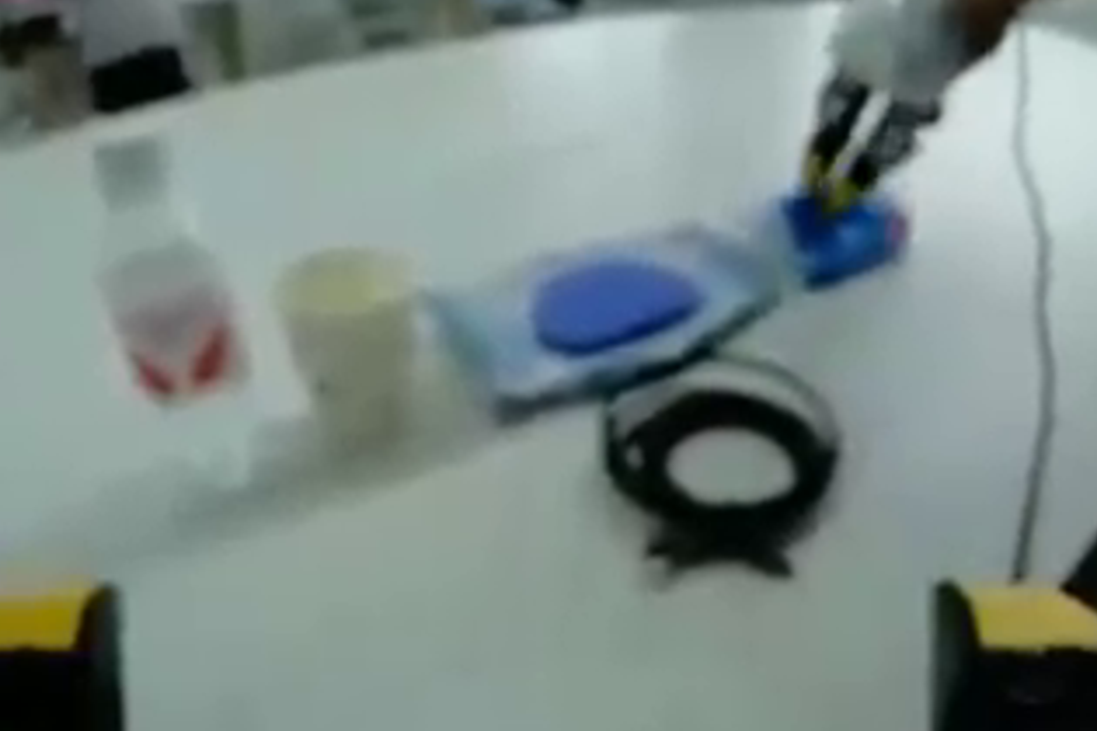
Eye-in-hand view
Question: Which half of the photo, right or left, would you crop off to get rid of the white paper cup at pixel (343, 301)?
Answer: left

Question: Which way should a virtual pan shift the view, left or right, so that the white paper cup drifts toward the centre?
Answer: left

